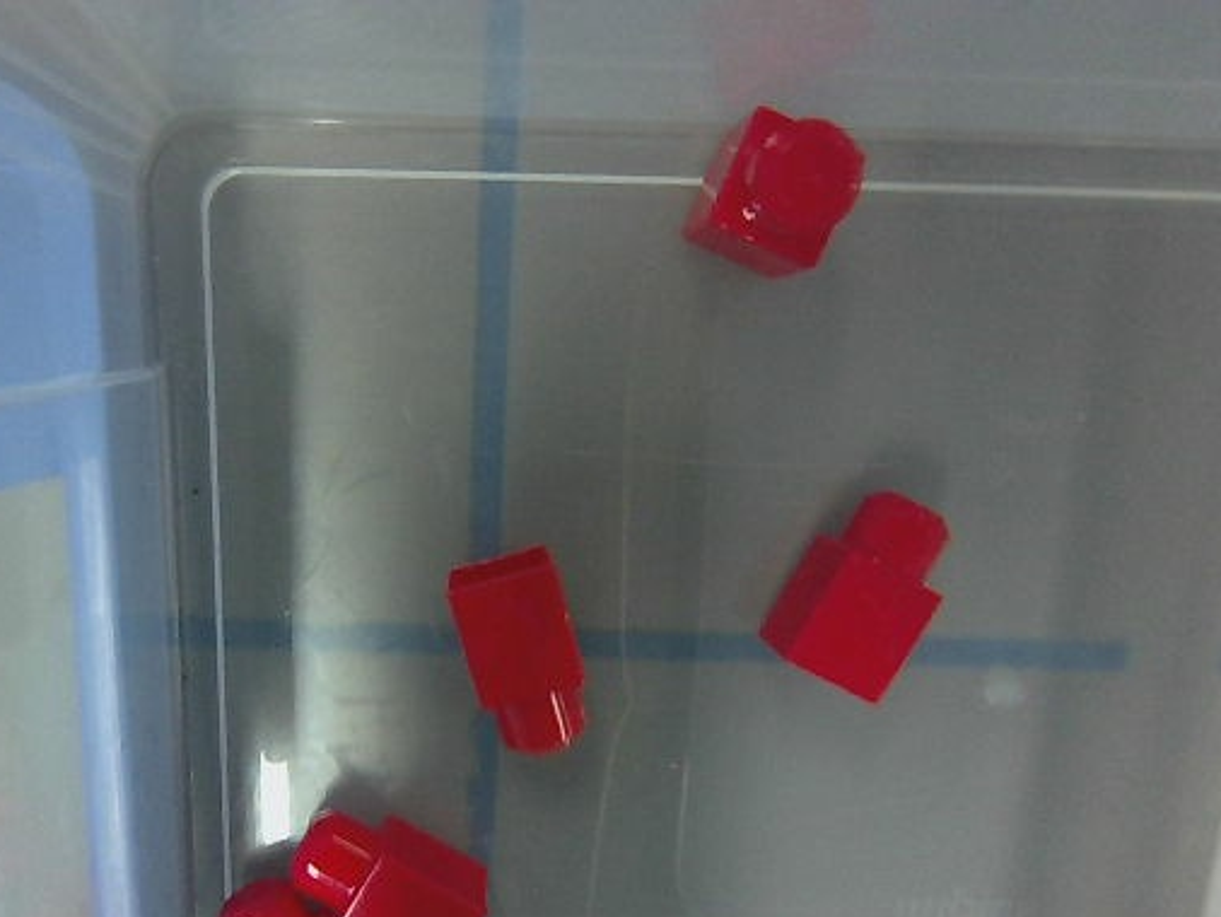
check: width of one of the red blocks < 2 centimeters?
[1] No
[2] Yes
Answer: 1
Whats the length of one of the red blocks
[1] 5.8 centimeters
[2] 10.0 centimeters
Answer: 1
